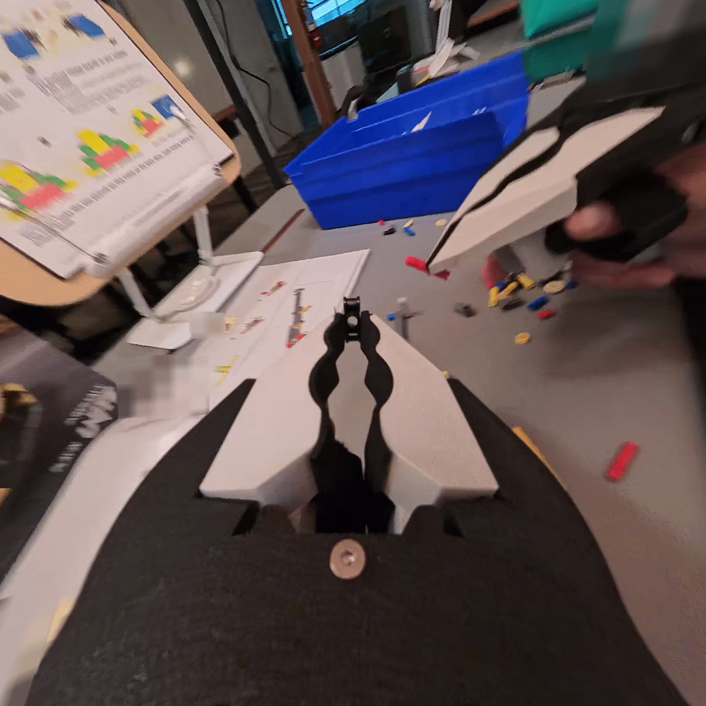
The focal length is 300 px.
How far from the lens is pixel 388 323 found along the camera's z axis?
11.48 inches

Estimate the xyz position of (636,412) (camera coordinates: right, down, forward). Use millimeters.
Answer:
(162, 34, 169)

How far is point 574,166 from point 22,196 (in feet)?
1.48

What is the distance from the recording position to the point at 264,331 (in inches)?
13.82

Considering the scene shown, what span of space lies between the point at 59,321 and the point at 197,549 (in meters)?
2.37

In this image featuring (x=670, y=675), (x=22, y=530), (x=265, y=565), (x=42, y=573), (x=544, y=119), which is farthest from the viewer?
(x=22, y=530)

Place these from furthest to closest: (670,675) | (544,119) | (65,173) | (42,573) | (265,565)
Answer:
1. (65,173)
2. (42,573)
3. (544,119)
4. (670,675)
5. (265,565)

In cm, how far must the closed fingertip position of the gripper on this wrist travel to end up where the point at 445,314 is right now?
14.8

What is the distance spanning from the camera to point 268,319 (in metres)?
0.37

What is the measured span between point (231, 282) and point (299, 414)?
1.504ft

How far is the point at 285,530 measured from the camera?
56mm

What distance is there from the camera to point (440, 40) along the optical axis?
1.14 m

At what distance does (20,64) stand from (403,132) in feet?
1.56

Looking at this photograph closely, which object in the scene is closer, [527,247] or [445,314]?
[527,247]

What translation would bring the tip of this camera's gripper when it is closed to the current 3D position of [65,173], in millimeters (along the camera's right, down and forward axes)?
(-301, -173, 157)

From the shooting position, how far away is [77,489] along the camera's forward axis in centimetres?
26.4

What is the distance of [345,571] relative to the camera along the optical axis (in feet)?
0.17

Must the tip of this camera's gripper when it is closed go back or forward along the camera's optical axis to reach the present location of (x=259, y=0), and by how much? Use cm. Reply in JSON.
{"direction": "forward", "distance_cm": 406.6}

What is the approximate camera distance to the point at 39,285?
11.35 inches

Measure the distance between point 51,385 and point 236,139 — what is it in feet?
16.51

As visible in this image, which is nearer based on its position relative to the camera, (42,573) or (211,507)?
(211,507)

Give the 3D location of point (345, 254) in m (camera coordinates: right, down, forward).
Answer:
(-0.010, -0.135, 0.405)

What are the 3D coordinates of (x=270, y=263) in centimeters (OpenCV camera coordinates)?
(-13.4, -14.5, 48.1)

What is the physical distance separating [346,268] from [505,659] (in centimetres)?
37.3

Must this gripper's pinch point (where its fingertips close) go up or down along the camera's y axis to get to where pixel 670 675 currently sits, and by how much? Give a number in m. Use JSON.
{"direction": "down", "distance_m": 0.135}

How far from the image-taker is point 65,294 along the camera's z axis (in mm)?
300

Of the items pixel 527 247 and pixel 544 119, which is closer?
pixel 527 247
